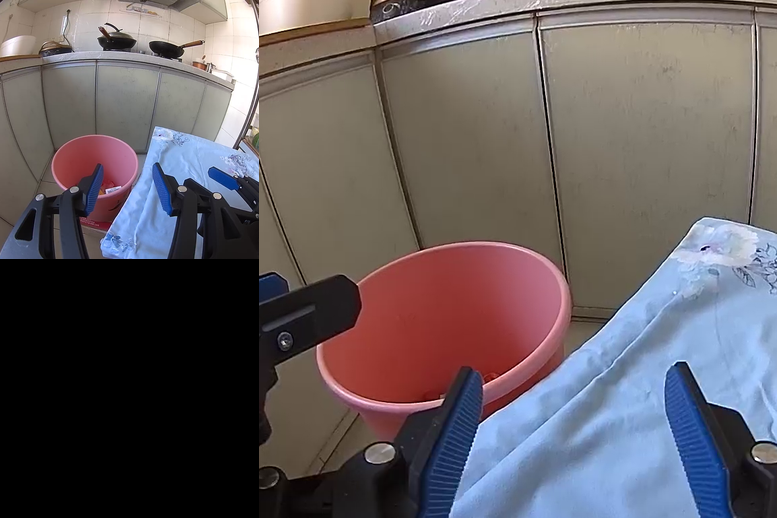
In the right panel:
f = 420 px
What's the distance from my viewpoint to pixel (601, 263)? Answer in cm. approx. 89.5 cm
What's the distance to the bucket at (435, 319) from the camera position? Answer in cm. approx. 45.0 cm
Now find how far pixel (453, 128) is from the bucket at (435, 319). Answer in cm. approx. 52.8 cm
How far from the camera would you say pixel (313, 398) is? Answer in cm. approx. 70.5 cm
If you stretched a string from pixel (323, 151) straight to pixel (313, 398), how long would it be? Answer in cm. approx. 46.8 cm
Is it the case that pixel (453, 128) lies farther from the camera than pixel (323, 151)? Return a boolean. true
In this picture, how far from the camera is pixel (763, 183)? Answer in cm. approx. 67.1 cm
